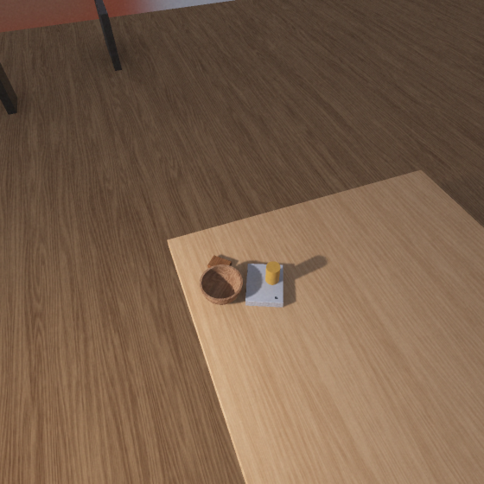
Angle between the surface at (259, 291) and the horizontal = 0 deg
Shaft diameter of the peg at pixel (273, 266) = 0.03m
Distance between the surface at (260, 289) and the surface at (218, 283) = 0.11m
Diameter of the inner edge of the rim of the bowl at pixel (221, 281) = 0.09m
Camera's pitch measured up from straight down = 40 deg
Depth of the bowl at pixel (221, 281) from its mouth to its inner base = 0.04m
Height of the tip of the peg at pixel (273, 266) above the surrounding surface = 0.05m
